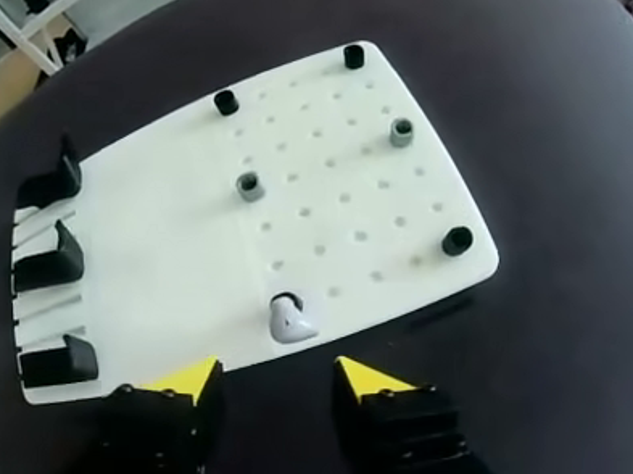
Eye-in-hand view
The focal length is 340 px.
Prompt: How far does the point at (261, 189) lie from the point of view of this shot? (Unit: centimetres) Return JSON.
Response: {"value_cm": 16.6}

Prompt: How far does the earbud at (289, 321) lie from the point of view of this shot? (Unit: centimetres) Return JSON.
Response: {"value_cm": 11.6}

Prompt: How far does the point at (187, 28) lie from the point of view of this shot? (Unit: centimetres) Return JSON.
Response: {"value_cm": 23.5}

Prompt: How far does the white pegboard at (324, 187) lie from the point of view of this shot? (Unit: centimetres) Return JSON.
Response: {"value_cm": 16.6}

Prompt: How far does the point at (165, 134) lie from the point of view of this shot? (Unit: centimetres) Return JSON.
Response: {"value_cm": 19.1}

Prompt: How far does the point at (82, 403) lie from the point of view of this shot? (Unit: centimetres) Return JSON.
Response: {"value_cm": 15.0}

